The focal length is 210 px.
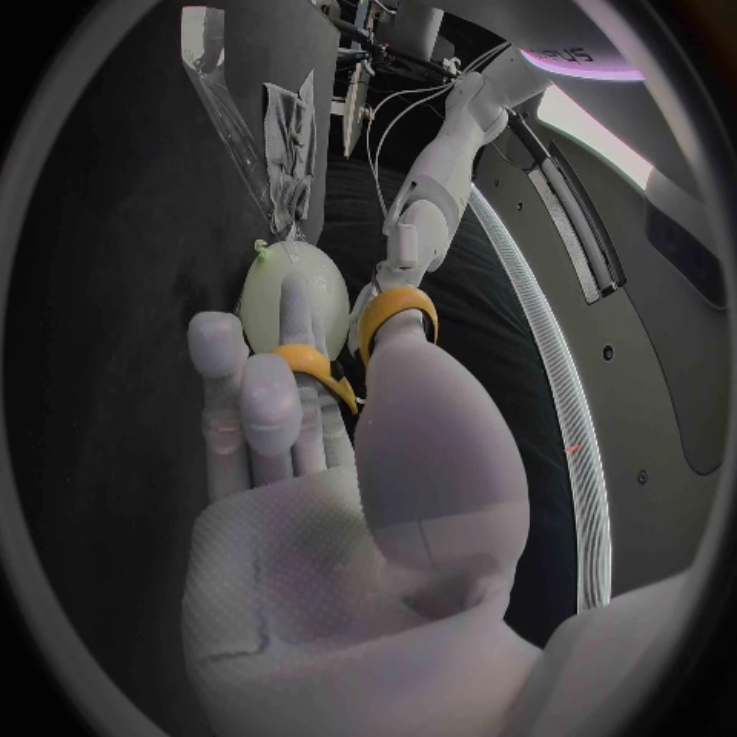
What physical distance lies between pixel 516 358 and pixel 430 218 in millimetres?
1362

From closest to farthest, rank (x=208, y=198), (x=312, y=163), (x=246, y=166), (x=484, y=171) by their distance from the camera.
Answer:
1. (x=208, y=198)
2. (x=246, y=166)
3. (x=312, y=163)
4. (x=484, y=171)

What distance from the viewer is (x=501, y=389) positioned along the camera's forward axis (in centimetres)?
105.4

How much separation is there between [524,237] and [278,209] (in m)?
2.060

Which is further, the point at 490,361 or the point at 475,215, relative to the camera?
the point at 475,215

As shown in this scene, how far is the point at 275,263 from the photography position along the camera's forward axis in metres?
0.210

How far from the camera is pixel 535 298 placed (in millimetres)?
1316

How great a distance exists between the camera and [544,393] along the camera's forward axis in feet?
3.692

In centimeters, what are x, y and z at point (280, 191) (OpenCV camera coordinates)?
(-14.6, -25.1, 30.1)

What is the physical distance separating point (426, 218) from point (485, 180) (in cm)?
266.8

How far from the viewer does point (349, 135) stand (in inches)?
43.35

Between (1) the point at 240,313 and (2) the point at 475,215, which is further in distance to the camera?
(2) the point at 475,215

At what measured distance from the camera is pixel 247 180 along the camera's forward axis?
0.696 ft

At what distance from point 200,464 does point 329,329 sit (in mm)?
210

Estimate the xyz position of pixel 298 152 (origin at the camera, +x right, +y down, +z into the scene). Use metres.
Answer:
(-0.133, -0.359, 0.333)

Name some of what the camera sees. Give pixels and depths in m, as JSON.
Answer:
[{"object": "balloon", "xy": [324, 283], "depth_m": 0.238}]

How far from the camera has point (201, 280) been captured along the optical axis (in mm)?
172

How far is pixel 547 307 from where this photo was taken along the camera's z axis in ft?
3.938
